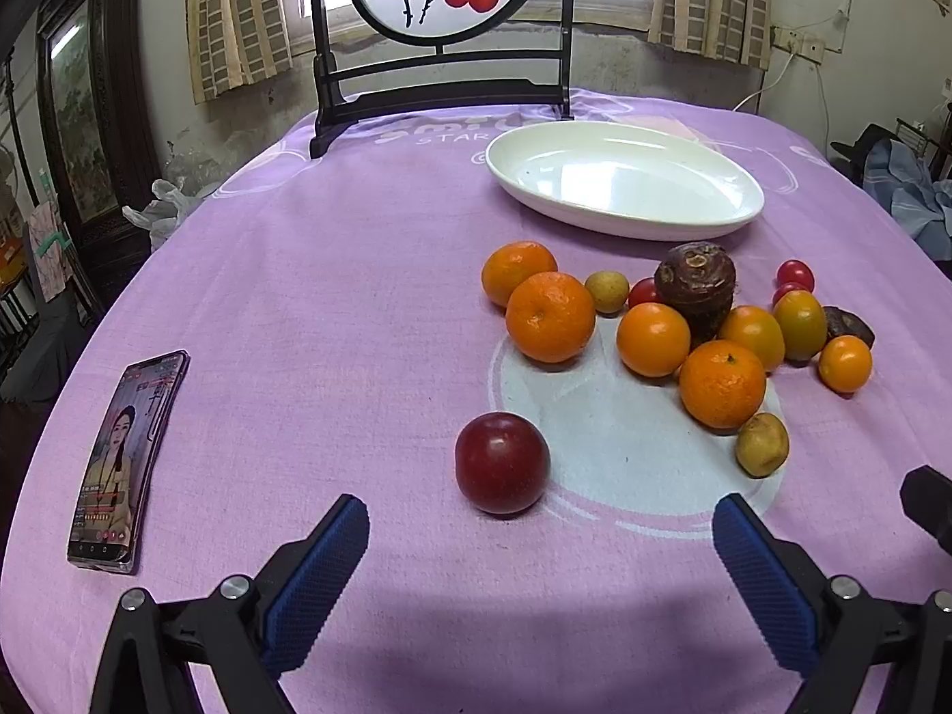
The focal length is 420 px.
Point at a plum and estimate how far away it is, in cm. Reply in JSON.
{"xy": [503, 473], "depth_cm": 14.8}
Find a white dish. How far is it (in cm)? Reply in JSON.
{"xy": [683, 227], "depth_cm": 25.9}
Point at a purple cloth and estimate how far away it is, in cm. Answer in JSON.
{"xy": [307, 288], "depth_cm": 26.0}
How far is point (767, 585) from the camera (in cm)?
7.5
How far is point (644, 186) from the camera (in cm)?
35.8
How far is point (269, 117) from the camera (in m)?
0.902
